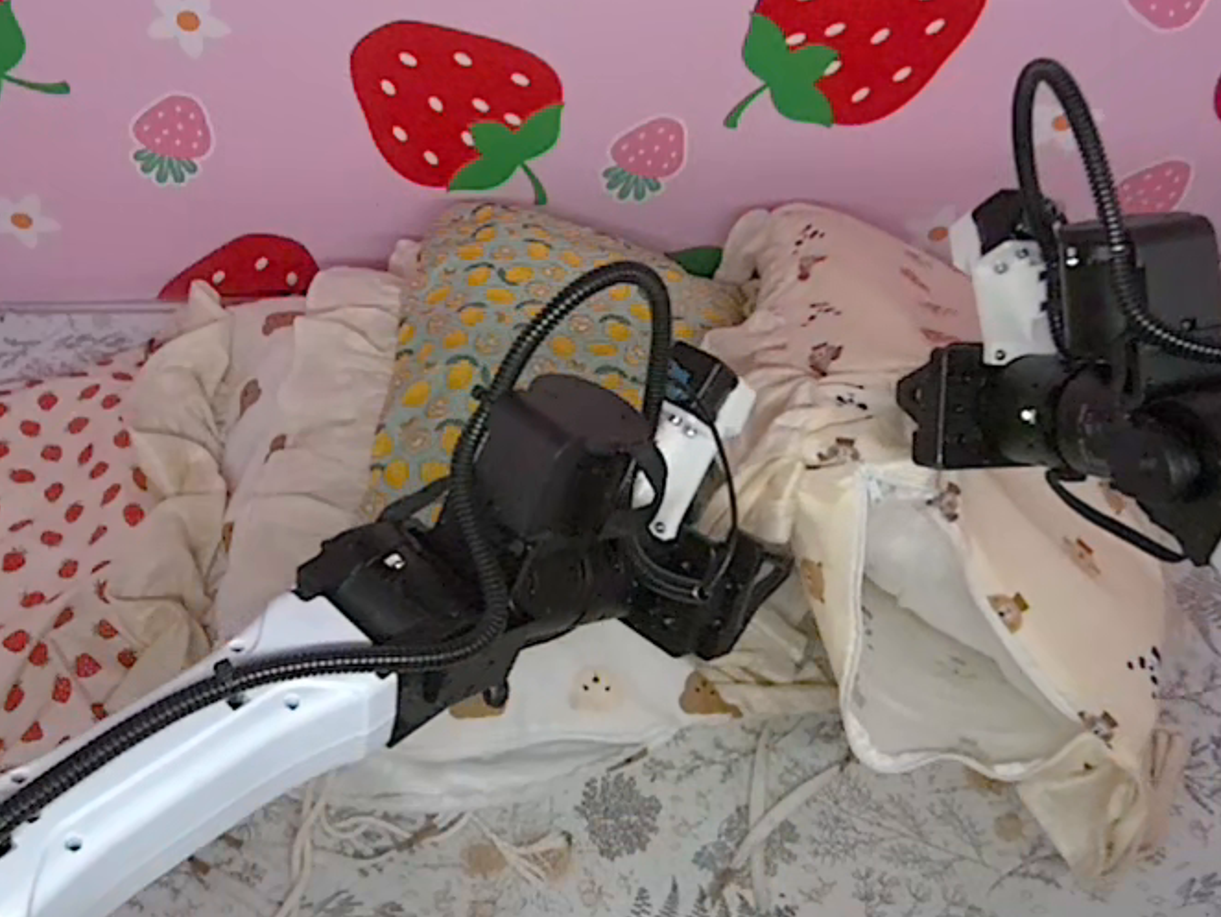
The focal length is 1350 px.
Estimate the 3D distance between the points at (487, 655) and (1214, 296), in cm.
36.0
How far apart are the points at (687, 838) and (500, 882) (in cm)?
13.1
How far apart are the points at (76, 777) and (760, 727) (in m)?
0.602
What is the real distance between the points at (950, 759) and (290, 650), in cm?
48.1
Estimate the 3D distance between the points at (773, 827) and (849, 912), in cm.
7.2
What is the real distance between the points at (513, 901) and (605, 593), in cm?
34.6
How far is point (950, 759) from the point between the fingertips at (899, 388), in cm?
23.2
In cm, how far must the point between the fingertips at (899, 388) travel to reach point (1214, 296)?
23.3
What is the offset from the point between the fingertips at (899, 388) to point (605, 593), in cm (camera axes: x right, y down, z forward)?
-18.9, 10.5, -17.0
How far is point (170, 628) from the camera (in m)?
0.936
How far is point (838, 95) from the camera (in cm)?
111.8
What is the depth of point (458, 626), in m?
0.551
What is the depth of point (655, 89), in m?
1.119
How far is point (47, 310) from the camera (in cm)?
124.5
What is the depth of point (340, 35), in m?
1.067
